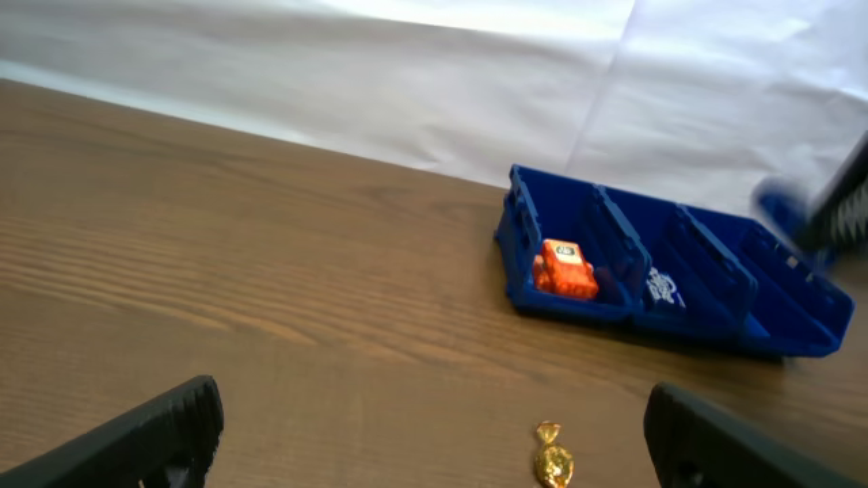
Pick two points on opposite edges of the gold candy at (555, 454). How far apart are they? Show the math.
Real size ≈ 2.2 cm
Edges: (537, 454), (571, 454)
Size in pixels = 571 - 537 = 34 px
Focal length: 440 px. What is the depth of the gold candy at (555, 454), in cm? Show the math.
Depth = focal length * real size / size in pixels = 440 * 2.2 / 34 = 28.5 cm
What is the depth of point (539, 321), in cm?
39.5
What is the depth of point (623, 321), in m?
0.390
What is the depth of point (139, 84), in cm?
59.9
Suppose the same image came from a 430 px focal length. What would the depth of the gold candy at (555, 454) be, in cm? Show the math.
Depth = focal length * real size / size in pixels = 430 * 2.2 / 34 = 27.8 cm
